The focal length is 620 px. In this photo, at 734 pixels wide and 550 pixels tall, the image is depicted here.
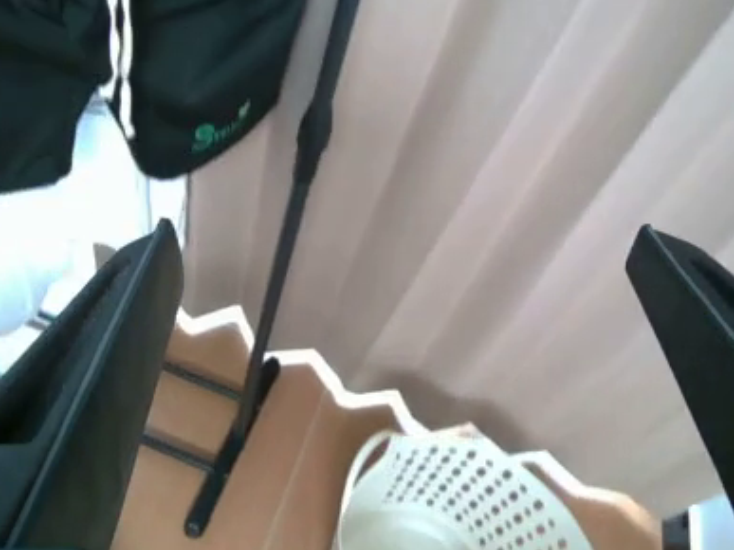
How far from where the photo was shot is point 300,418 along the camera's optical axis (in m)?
1.279

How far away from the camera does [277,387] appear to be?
130.5cm

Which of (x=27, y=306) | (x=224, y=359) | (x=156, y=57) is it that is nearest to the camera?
(x=156, y=57)

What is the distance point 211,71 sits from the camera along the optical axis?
709 mm

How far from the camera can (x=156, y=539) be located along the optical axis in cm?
107.5

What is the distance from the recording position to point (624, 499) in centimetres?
132.7

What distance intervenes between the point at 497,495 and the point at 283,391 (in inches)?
18.94

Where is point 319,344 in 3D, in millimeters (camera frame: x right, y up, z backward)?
(-100, -147, -1308)

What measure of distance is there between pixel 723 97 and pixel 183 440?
1.049 m

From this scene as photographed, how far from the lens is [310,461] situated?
1.231 meters

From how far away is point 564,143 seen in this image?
0.798 meters

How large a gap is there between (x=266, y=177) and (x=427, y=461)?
1.936 ft

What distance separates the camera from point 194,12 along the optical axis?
671 millimetres

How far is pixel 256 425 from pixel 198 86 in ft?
2.473

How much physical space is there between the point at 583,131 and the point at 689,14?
0.581ft

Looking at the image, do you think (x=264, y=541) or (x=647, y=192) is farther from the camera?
(x=264, y=541)

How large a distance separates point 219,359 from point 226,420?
0.139 m

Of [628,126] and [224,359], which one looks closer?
[628,126]

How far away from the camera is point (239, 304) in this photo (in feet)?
4.493

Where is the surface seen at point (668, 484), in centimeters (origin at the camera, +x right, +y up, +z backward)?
(61.3, -42.6, -123.9)

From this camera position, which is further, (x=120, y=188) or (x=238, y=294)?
(x=238, y=294)

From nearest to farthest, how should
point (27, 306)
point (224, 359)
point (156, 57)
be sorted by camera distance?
point (156, 57) → point (27, 306) → point (224, 359)

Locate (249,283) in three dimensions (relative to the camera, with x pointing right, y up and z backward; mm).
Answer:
(-251, -18, -1313)
